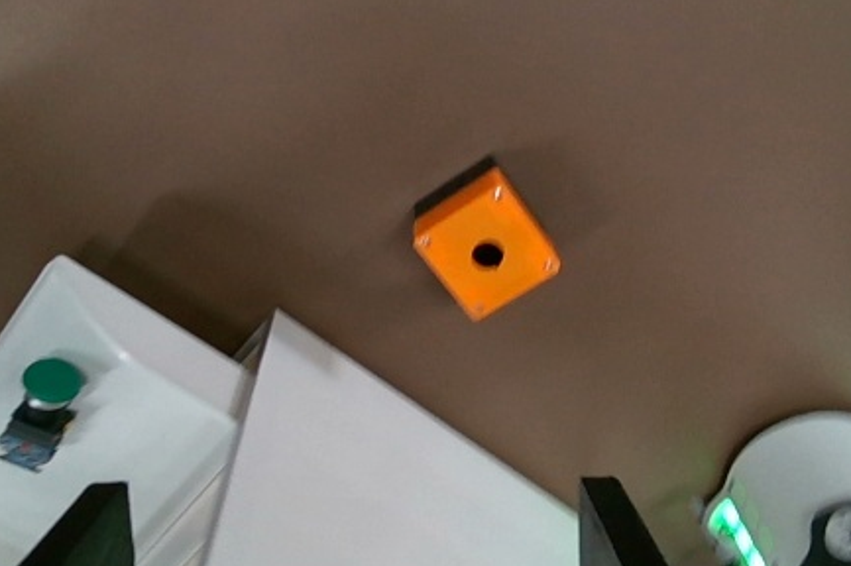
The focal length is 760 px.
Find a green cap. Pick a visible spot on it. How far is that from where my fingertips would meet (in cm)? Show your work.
Where the fingertips would meet: pixel (355, 492), depth ≈ 16.4 cm
Green cap: pixel (54, 380), depth ≈ 51.5 cm
Ahead = object depth − fingertip depth = 51.5 − 16.4 = 35.1 cm
Right of the fingertips ≈ -22.8 cm
Down from the fingertips ≈ 5.2 cm
Total distance = √(ahead² + right² + down²) = √(35.1² + (-22.8)² + 5.2²) = 42.2 cm
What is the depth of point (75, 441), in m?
0.558
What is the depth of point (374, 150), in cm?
55.8
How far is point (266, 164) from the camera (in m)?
0.564
